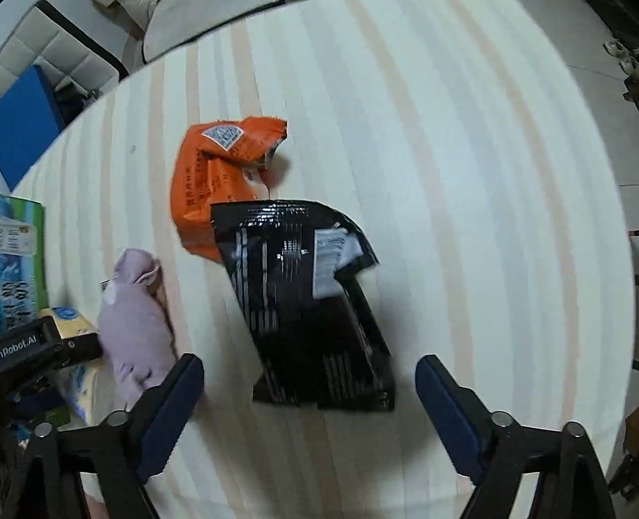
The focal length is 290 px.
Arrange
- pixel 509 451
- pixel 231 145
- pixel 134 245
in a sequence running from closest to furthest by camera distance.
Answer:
pixel 509 451, pixel 231 145, pixel 134 245

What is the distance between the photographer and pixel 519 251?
6.28 inches

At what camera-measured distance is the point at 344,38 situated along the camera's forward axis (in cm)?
18.3

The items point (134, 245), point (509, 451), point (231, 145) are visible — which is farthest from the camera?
point (134, 245)

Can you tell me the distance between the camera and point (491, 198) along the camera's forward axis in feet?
0.54

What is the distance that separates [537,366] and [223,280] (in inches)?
9.09

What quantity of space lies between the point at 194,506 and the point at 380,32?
1.504 feet

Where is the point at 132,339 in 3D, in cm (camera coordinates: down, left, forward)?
(5.3, 12.6, 16.2)

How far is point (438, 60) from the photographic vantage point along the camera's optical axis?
17.4 cm

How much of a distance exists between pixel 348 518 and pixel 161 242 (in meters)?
0.27

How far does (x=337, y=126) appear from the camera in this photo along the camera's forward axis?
0.589 ft

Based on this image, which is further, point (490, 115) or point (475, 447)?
point (490, 115)

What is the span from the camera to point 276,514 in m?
0.17

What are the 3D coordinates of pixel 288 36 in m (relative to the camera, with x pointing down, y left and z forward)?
(-0.188, 0.025, 0.190)

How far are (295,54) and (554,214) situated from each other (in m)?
0.23

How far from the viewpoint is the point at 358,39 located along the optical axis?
182 mm

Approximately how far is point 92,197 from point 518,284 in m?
0.36

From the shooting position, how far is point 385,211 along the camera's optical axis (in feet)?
0.57

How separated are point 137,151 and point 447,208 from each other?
24.5cm

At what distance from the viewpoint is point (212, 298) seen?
0.615ft

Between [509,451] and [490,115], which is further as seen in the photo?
[490,115]

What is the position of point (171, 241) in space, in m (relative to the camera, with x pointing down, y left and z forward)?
(-0.014, 0.108, 0.193)
